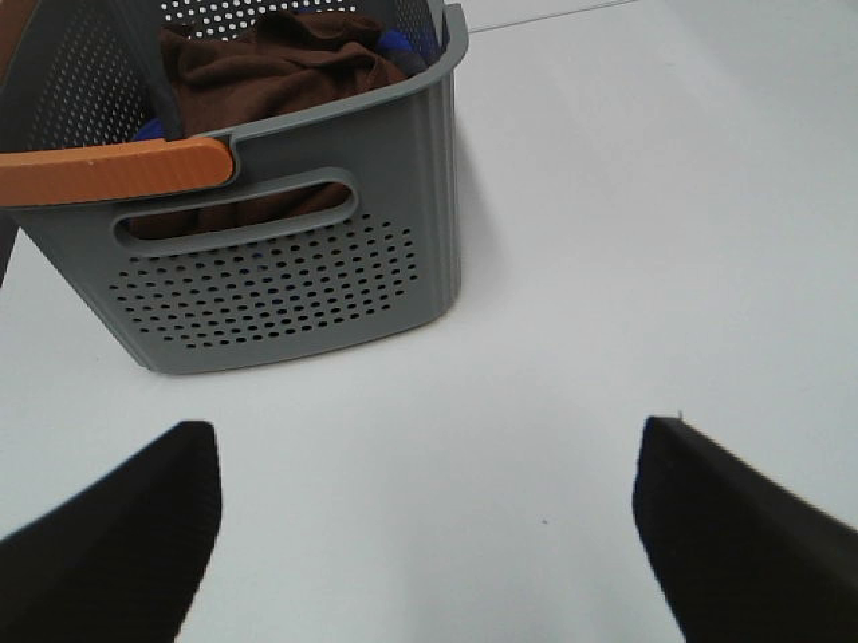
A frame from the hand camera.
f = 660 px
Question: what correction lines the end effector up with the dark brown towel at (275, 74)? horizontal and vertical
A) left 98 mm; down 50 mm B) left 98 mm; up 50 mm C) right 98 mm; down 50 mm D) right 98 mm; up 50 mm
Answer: B

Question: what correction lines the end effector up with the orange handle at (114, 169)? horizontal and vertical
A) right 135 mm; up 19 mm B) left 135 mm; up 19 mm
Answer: B

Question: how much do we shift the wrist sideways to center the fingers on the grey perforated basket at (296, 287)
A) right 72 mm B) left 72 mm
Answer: B

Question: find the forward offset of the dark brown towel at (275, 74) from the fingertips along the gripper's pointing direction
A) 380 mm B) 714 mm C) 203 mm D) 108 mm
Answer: A

